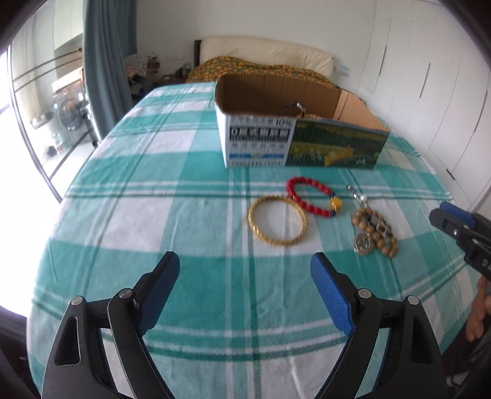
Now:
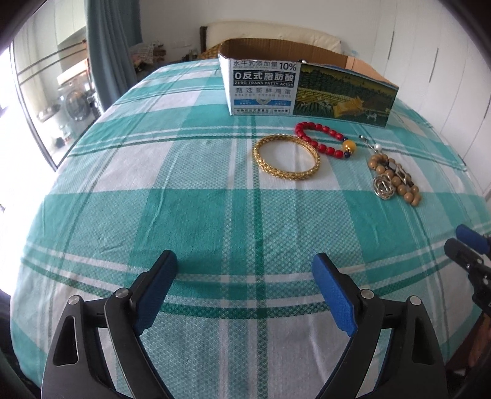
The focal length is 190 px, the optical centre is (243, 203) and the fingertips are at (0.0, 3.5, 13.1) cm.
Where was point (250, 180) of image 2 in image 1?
[245, 246]
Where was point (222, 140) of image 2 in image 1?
[219, 200]
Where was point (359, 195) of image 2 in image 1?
[340, 255]
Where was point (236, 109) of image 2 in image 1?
[231, 162]
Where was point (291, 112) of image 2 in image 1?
[284, 163]
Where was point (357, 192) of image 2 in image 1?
[338, 252]
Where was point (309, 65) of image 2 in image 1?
[304, 121]
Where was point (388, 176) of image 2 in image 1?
[368, 234]
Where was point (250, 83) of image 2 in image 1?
[246, 138]
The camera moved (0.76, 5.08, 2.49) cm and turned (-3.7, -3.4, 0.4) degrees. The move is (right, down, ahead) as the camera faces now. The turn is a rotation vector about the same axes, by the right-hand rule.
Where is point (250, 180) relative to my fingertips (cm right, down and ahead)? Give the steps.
Match in image 1: (245, 246)
Lens distortion: small
With the camera's turn undone = (245, 246) rotated by (3.7, 3.4, -0.4) degrees = (256, 233)
Parallax in y = 233 − 180 = 53 px
Pixels from centre = 233 − 203 = 30 px
Depth = (focal length × move down − pixels from centre × move ahead) / parallax = (190 × 5.08 − 30 × 2.49) / 53 = (965.2 − 74.7) / 53 = 890.5 / 53 = 16.8 cm
Right of the camera = (x − centre x) × depth / focal length = (250 − 243) × 16.8 / 190 = 0.6 cm
Down from the camera = (y − centre y) × depth / focal length = (180 − 203) × 16.8 / 190 = -2.0 cm
Offset = (right, down, depth) − fingertips = (0.6, -2.0, 16.8) − (0.0, 3.5, 13.1) = (0.6, -5.5, 3.7) cm
Between the fingers? no
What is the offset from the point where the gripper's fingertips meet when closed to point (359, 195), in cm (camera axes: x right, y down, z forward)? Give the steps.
Match in image 1: (340, 255)
Lens distortion: too large to triangulate
Depth by eye ≈ 15.2 cm
Right of the camera ≈ 10.7 cm
Down from the camera ≈ -0.8 cm
Offset = (right, down, depth) − fingertips = (10.7, -0.8, 15.2) − (0.0, 3.5, 13.1) = (10.7, -4.3, 2.1) cm
Between the fingers? no
